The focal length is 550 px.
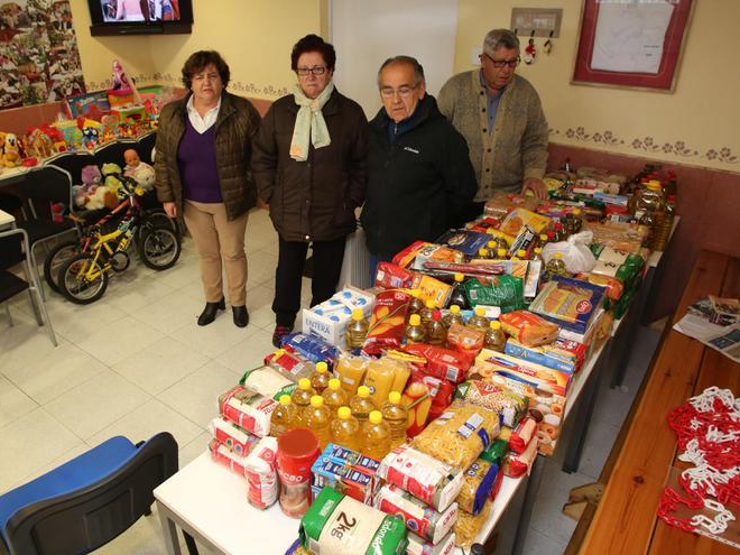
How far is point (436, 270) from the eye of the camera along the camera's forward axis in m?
2.25

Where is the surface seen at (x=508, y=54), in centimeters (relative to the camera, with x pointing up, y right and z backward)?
(111, 68, -279)

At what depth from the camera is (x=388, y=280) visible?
7.31ft

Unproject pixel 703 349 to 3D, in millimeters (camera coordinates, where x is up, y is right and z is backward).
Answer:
(-329, 1525, -2636)

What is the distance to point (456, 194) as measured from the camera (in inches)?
108

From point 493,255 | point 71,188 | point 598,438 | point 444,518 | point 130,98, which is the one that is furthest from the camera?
point 130,98

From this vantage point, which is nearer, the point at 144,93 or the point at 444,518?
the point at 444,518

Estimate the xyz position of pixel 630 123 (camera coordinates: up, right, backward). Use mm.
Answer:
(921, 1554, -3409)

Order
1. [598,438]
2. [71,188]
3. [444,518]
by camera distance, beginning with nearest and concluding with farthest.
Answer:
[444,518] < [598,438] < [71,188]

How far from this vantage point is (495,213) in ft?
9.37

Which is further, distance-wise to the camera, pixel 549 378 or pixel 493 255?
pixel 493 255

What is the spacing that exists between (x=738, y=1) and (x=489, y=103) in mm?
1324

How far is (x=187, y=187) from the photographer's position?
3.17m

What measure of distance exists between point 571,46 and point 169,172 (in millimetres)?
2499

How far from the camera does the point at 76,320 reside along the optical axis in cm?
365

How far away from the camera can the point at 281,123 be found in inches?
110

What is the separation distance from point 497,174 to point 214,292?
1.94m

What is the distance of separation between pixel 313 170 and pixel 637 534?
6.70 ft

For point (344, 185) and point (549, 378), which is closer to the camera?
point (549, 378)

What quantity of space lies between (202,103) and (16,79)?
8.97 feet

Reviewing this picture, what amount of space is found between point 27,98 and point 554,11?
4316mm

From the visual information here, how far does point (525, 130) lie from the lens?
310cm

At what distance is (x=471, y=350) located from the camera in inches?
72.4
